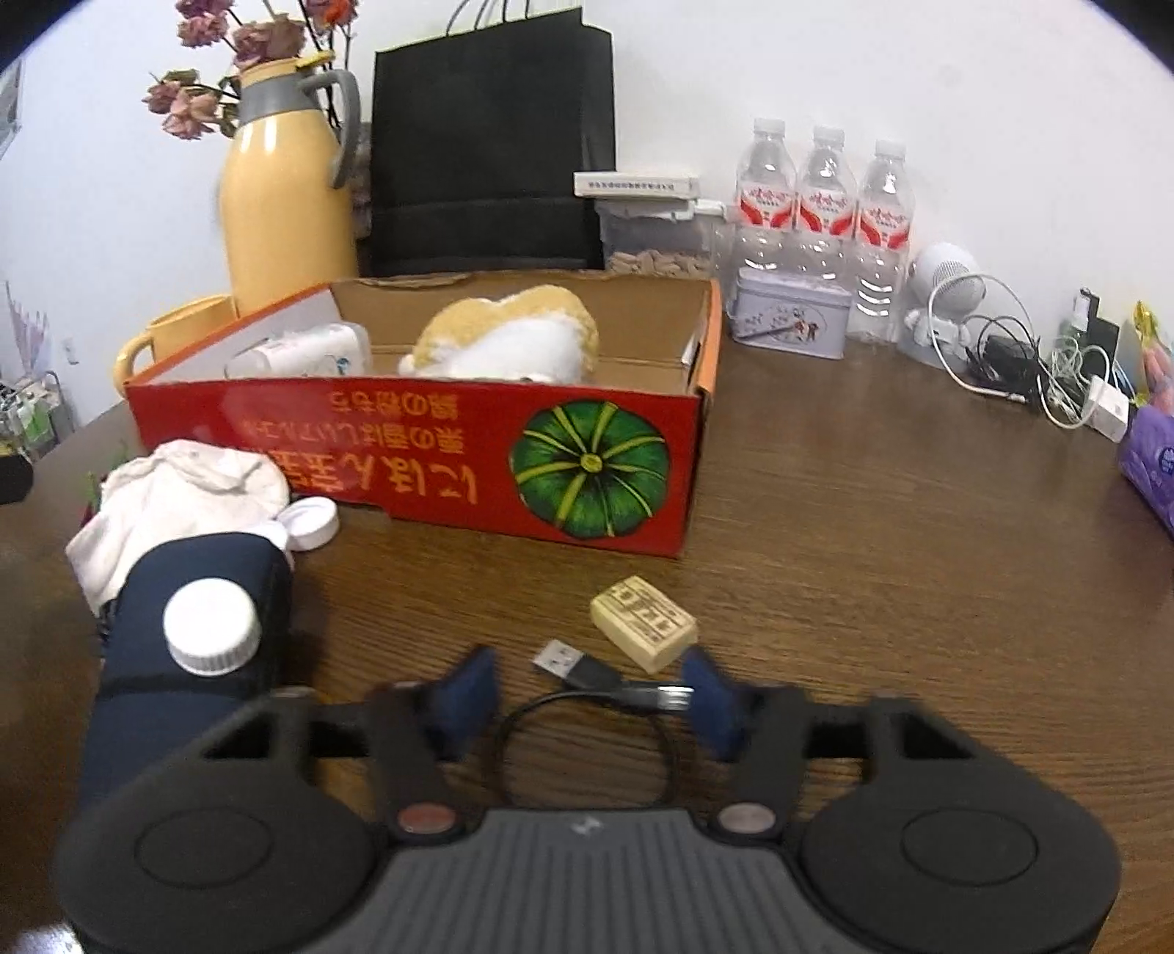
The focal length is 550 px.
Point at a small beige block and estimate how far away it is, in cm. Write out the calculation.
Pixel: (645, 623)
Opposite edges: (619, 649), (666, 596)
Apparent span = √((666 - 619)² + (649 - 596)²) = 71 px
Real span ≈ 2.4 cm
Depth = focal length × real span / apparent span = 550 × 2.4 / 71 = 18.6 cm
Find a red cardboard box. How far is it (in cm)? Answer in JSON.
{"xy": [440, 448], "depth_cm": 20.8}
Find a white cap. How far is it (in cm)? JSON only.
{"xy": [205, 638], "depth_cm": 12.4}
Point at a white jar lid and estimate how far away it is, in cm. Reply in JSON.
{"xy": [312, 525], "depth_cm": 22.1}
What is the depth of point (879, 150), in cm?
39.7
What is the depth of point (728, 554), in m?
0.22
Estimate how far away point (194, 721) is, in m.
0.11
